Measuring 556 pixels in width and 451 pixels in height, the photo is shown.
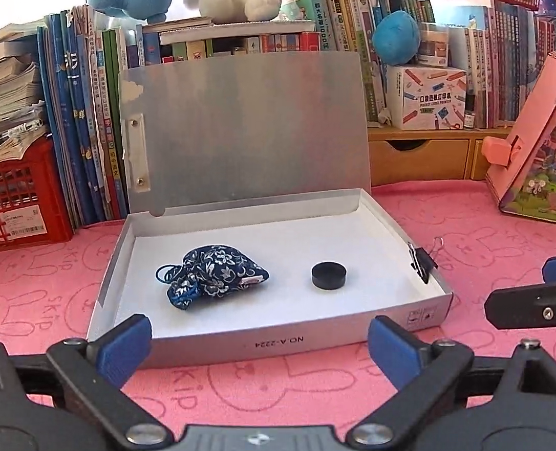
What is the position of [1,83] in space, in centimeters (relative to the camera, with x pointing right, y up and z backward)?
(-33.0, 17.4, -35.0)

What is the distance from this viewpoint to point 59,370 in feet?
0.24

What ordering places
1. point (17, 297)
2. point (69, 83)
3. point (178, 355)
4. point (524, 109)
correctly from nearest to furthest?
point (178, 355), point (17, 297), point (69, 83), point (524, 109)

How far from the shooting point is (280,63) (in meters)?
0.45

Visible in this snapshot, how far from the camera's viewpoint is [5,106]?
355mm

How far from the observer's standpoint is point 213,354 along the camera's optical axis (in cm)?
27.3

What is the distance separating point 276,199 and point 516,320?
0.35 meters

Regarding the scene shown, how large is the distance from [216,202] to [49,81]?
0.873ft

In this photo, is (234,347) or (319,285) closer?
(234,347)

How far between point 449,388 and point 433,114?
1.761 feet

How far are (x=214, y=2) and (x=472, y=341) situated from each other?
0.50 meters

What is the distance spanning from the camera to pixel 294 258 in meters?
0.40

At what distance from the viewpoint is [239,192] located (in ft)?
1.60

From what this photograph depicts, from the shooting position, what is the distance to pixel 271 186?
0.49 metres

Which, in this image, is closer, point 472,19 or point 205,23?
point 205,23

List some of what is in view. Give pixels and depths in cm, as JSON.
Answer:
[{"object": "pink triangular playhouse", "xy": [553, 145], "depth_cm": 42.8}, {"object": "blue floral pouch", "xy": [215, 276], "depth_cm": 33.7}, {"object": "small black round puck", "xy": [332, 274], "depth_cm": 36.2}, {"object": "table", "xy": [4, 298], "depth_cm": 34.1}, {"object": "shallow silver-grey box", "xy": [179, 345], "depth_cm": 26.2}]

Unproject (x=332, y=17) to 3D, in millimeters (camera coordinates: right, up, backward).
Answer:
(81, 303, -496)

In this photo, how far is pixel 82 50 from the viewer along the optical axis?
38.0 cm
